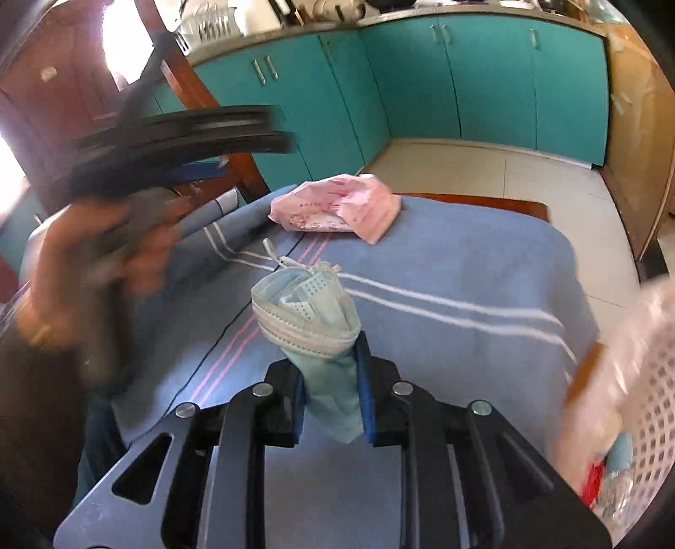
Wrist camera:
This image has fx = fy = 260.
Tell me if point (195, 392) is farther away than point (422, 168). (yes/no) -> no
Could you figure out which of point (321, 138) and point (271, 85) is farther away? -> point (321, 138)
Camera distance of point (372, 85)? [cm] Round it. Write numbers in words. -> one hundred ten centimetres
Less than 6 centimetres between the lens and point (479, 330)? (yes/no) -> no
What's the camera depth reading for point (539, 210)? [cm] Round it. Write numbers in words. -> twenty-one centimetres
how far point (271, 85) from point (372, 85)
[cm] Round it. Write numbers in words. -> seventy centimetres
